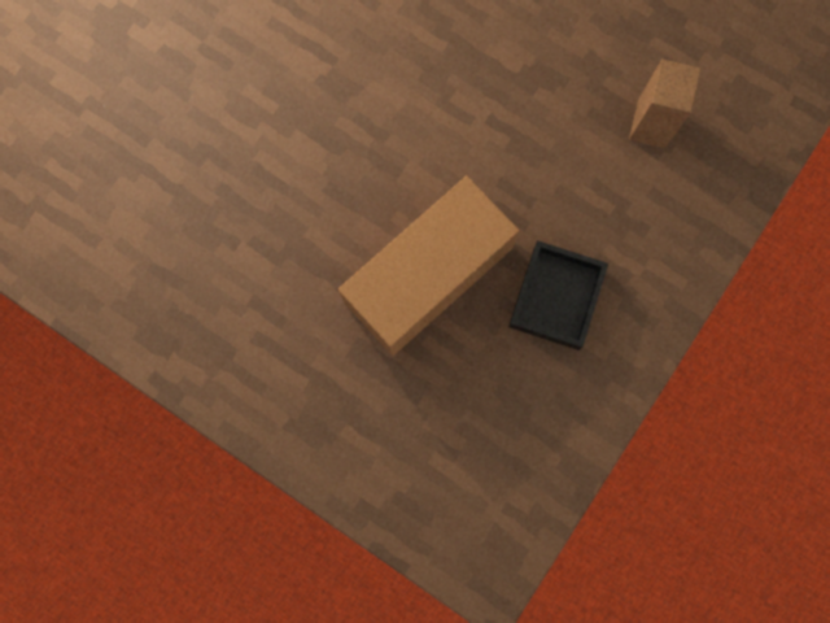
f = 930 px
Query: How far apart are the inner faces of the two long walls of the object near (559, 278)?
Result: 6.5 centimetres.
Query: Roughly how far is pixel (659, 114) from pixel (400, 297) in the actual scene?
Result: 31.2 centimetres.
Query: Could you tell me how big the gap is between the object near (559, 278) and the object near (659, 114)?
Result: 14.3 centimetres.
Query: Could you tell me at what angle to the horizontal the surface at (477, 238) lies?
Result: 0°.
